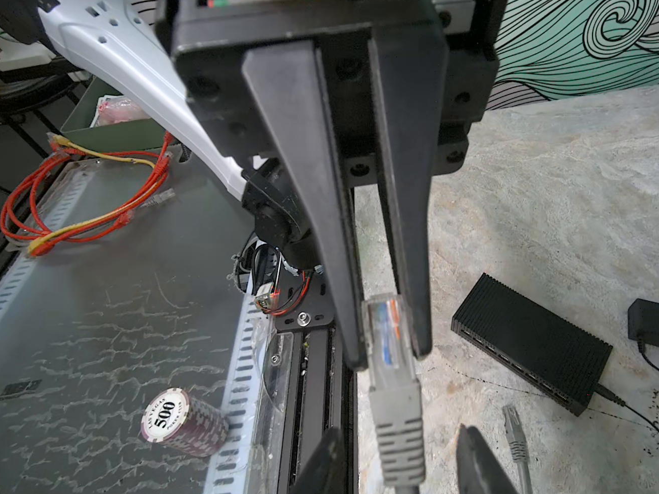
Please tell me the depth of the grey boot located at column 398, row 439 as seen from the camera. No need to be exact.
0.08 meters
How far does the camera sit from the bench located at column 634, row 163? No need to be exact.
0.41 meters
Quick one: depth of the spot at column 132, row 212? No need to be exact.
0.56 meters
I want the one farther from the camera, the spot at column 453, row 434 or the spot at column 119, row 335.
the spot at column 119, row 335
